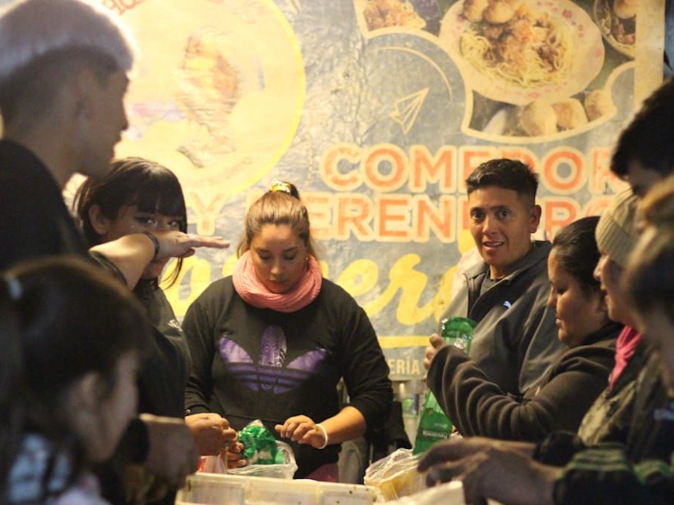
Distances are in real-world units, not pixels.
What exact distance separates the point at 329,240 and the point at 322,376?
4.61 feet

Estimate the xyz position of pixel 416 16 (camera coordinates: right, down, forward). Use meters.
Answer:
(0.39, -1.15, 4.94)

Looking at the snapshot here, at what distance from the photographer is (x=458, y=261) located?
16.2 feet

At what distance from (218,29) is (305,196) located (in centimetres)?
92

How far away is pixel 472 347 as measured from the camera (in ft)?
10.2

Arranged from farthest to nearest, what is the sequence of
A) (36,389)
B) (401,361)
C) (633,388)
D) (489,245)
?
(401,361)
(489,245)
(633,388)
(36,389)

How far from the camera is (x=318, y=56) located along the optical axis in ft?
16.3

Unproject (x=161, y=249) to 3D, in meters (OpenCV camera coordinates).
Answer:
(-0.40, -0.01, 2.29)

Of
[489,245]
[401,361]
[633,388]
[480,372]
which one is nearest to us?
[633,388]

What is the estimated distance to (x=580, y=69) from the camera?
493cm

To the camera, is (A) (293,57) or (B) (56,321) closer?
(B) (56,321)

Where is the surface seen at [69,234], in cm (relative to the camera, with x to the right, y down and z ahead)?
(-45, -3, 171)

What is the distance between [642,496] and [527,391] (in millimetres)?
1258

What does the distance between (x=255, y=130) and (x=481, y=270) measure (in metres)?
1.73

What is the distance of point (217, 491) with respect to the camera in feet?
9.33

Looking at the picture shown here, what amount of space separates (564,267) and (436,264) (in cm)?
244

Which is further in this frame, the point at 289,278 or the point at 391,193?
the point at 391,193

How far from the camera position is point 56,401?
53.1 inches

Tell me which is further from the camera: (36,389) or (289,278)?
(289,278)

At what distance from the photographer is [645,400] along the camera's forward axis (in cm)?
171

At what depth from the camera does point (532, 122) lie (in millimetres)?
4958

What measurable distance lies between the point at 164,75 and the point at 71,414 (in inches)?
147

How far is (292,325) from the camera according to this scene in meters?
3.71
